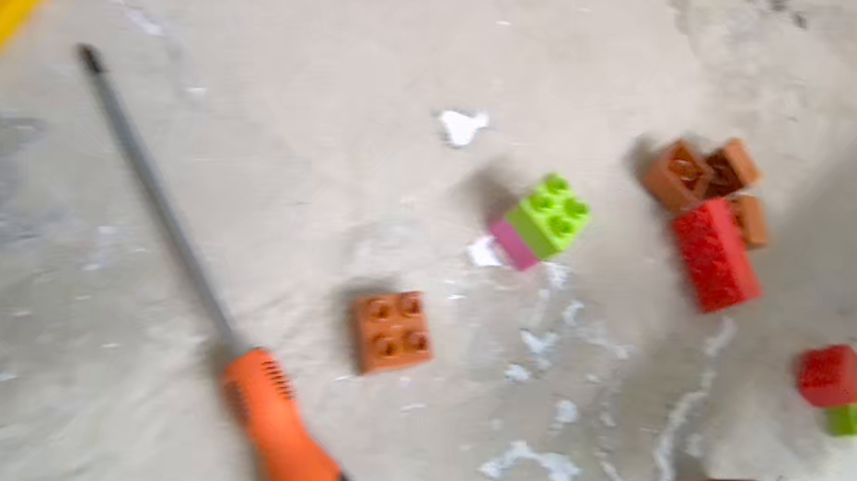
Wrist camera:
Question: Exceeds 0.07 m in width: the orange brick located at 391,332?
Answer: No

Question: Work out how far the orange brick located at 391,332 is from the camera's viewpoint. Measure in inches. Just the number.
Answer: 11.2

